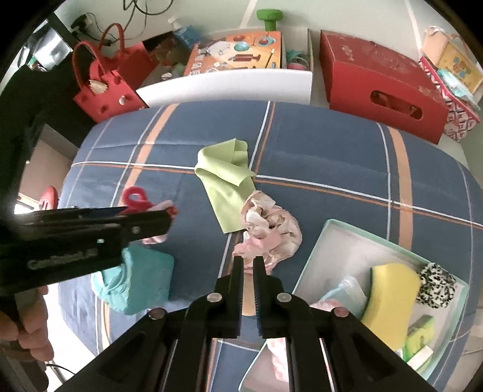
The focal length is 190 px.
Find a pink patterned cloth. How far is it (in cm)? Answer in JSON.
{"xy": [272, 236], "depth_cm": 17.9}
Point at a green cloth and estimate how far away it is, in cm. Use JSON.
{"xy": [225, 176], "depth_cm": 20.3}
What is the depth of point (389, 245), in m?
0.161
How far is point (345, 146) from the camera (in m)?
0.230
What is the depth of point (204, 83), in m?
0.301
